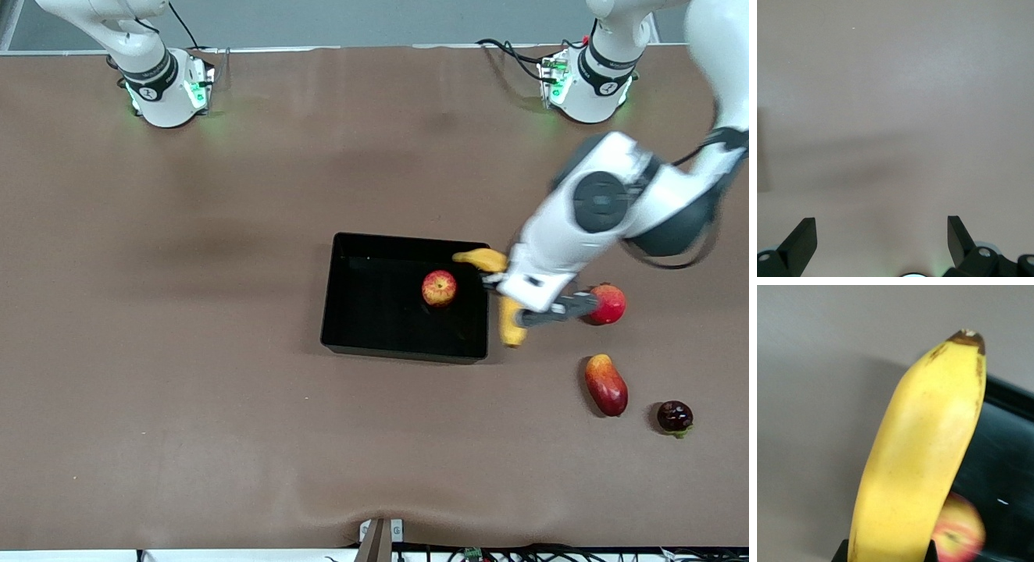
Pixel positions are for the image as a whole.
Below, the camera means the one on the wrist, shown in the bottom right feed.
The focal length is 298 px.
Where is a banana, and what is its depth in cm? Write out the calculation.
Location: (915, 476)
Edge pixels: (863, 472), (945, 498)
Size in the image = √((945 - 863)² + (498 - 472)²) = 86 px
Actual size ≈ 3.4 cm
Distance = focal length × actual size / size in the image = 298 × 3.4 / 86 = 11.8 cm
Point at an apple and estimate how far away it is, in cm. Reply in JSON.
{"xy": [964, 536], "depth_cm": 29.2}
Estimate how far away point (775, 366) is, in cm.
31.5
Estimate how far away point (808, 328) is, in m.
0.31
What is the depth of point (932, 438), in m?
0.10
